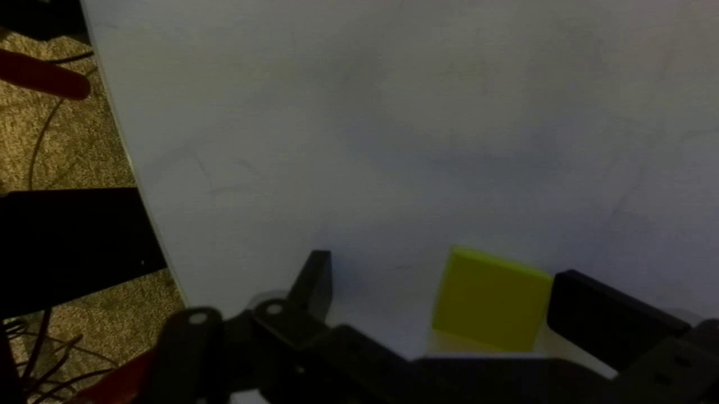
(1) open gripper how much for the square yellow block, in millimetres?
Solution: 35
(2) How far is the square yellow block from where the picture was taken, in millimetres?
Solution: 139
